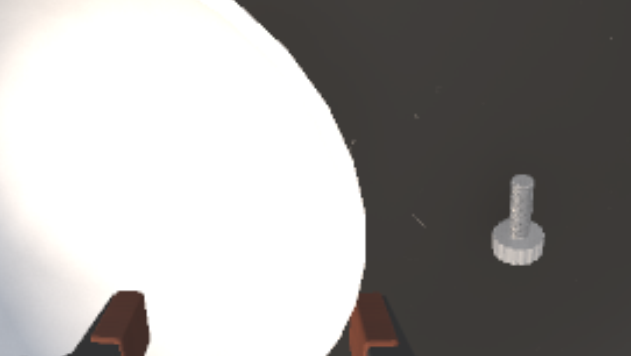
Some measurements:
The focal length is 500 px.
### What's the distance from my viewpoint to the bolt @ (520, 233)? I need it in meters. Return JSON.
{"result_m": 0.165}

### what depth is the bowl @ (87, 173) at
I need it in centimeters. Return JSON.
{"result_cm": 14.7}

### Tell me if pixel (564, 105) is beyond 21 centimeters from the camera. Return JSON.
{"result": false}

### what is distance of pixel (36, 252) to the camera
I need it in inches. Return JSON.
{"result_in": 5.9}

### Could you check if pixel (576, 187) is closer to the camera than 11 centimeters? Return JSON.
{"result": false}

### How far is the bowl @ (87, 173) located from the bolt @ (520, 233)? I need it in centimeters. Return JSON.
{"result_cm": 14.7}

